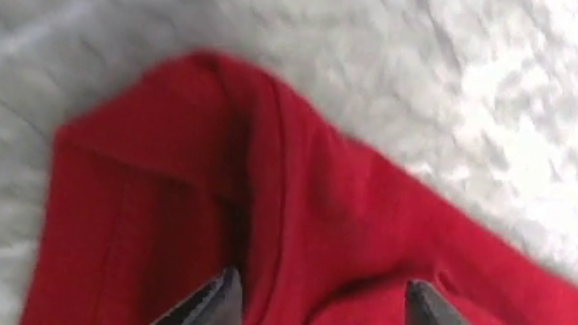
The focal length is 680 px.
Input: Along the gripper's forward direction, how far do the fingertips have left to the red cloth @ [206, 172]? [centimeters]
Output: 3.0 centimeters.
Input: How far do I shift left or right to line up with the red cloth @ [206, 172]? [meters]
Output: Left by 0.029 meters.
